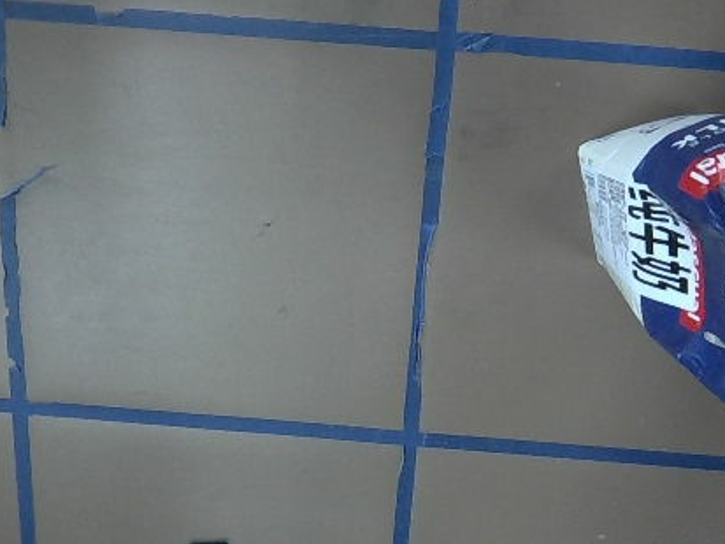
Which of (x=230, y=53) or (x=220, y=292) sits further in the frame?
(x=220, y=292)

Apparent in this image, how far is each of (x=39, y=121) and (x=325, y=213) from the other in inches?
6.57

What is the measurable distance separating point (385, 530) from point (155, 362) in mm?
179

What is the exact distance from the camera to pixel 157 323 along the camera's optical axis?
0.50 m

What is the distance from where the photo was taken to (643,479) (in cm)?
49.7

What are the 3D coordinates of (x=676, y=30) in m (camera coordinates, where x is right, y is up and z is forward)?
(0.165, 0.127, 0.419)

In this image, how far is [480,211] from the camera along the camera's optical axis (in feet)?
1.50

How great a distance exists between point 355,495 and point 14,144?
0.29 meters

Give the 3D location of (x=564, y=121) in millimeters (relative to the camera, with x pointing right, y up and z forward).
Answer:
(110, 82, 439)

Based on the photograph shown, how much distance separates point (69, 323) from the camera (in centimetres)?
50.1

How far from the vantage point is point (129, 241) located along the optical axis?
48.2 centimetres

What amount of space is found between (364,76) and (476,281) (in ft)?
0.43

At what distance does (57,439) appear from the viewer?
0.53 m

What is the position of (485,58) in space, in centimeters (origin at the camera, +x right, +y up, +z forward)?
(6.6, 11.4, 43.3)

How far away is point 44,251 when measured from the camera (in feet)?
1.60

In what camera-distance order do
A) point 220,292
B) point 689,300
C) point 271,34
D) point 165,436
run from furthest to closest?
1. point 165,436
2. point 220,292
3. point 271,34
4. point 689,300

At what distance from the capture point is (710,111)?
0.43 metres

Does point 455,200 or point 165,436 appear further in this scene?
point 165,436

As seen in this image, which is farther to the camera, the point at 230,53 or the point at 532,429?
the point at 532,429

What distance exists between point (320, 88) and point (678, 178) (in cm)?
21.7

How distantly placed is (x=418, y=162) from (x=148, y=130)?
15.2cm

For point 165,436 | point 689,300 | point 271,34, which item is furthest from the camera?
point 165,436

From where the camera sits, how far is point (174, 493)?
1.738ft
